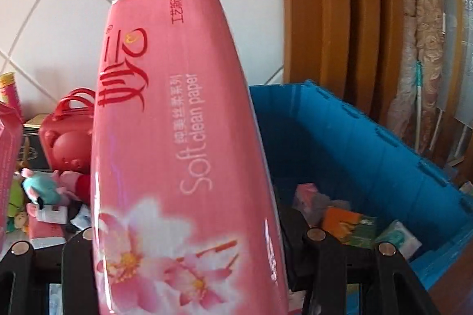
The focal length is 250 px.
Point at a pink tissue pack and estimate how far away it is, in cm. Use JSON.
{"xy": [178, 168], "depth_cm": 6.8}
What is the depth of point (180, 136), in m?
0.072
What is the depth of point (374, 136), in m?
0.376
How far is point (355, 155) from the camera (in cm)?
42.7
